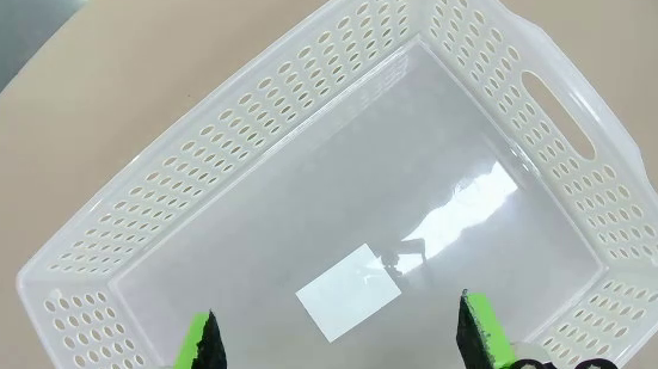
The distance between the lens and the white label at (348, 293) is 9.7 inches.
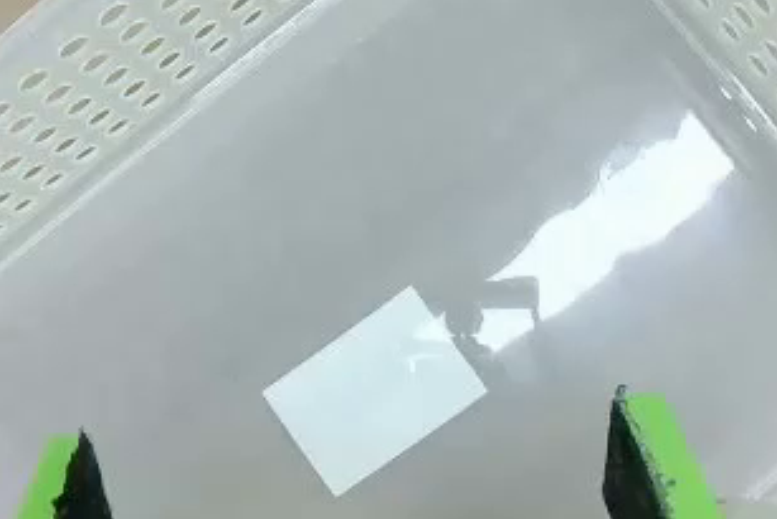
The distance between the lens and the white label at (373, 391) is 9.7 inches.
